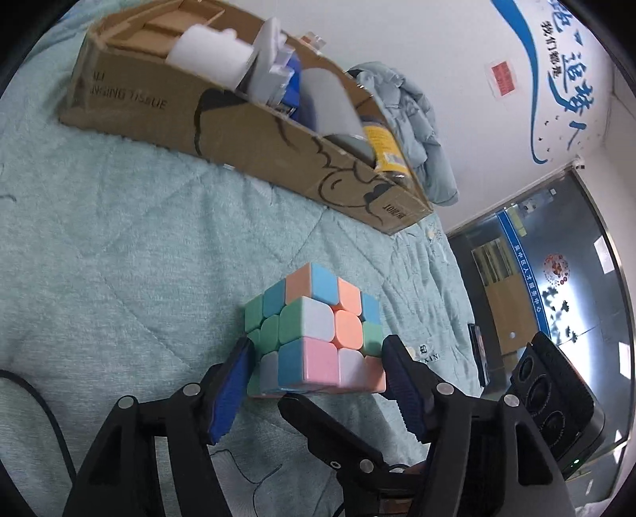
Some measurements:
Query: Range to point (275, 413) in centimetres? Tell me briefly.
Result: Depth: 14.0 cm.
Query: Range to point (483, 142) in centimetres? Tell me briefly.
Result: Depth: 119.8 cm.
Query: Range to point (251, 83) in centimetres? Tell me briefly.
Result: Depth: 12.5 cm.
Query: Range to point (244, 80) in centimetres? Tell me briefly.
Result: Depth: 12.7 cm.
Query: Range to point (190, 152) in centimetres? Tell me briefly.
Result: Depth: 16.3 cm.
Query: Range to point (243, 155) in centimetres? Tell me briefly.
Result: Depth: 18.2 cm.
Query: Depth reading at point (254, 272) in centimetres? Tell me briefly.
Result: Estimated at 17.5 cm.
